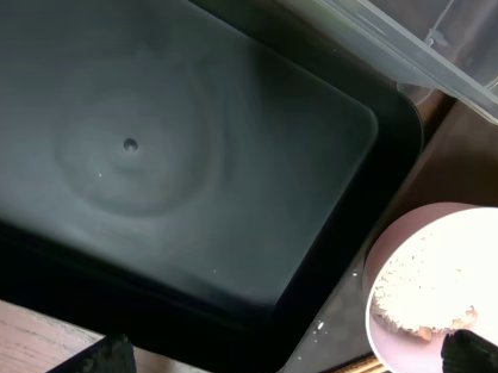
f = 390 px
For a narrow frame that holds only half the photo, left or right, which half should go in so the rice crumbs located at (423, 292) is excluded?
left
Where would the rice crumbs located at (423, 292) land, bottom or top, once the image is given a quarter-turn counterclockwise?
top
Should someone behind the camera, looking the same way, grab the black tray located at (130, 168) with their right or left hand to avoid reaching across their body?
left
